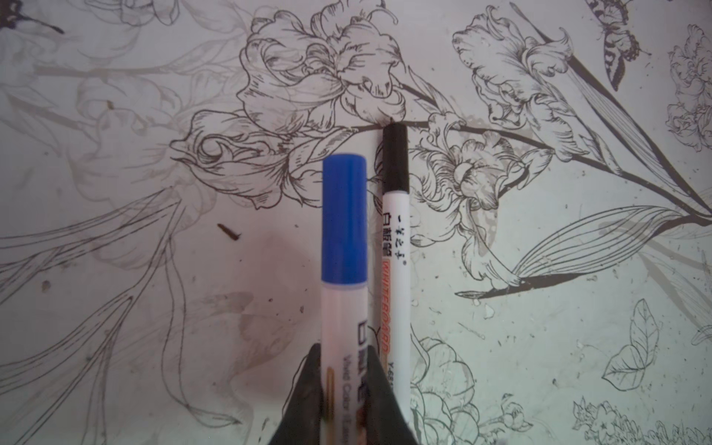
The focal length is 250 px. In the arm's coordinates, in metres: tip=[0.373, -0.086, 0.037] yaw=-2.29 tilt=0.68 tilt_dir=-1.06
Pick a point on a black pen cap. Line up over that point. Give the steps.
Black pen cap: at (396, 183)
Where the gripper would land: (339, 361)
Gap right in the image ≈ 0.033 m
Gap up in the image ≈ 0.072 m
Image right, in the arm's axes = (cos(yaw), sin(yaw)) = (cos(-2.29), sin(-2.29)) = (-0.659, -0.752)
Image up, in the arm's axes = (-sin(yaw), cos(yaw)) = (0.752, -0.659)
Move = gap right × image right + gap up × image up = 0.033 × (-0.659, -0.752) + 0.072 × (0.752, -0.659) = (0.032, -0.072) m
Goal = tip + move = (0.373, -0.086) + (0.032, -0.072) = (0.405, -0.158) m
Length of the move = √(0.032² + (-0.072)²) = 0.079 m
Lined up already (within 0.02 m)? 0.079 ≥ 0.02, so no
